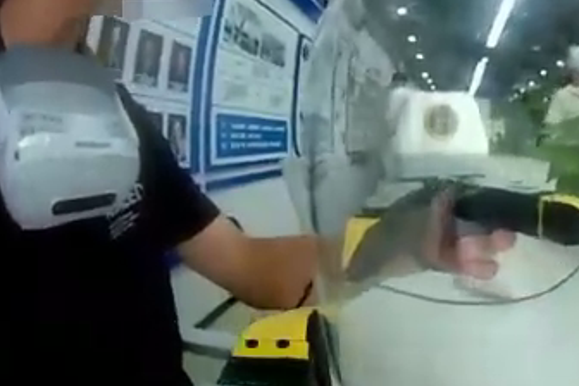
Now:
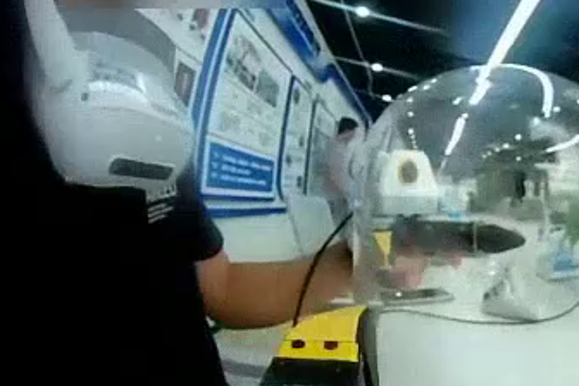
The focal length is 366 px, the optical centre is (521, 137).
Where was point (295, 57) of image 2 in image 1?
[300, 15]
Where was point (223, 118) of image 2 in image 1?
[227, 87]
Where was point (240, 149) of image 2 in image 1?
[249, 114]
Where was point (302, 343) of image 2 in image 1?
on the gripper
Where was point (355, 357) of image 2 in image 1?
on the gripper
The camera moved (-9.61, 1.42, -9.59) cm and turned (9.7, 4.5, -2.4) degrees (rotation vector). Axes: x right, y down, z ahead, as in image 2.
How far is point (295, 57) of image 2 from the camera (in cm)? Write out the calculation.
In image 1: (300, 15)
Lens distortion: too large to triangulate
Estimated depth ≈ 272.5 cm
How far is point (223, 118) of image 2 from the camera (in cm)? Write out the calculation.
In image 1: (227, 87)
Lens distortion: too large to triangulate
Estimated depth ≈ 159.7 cm
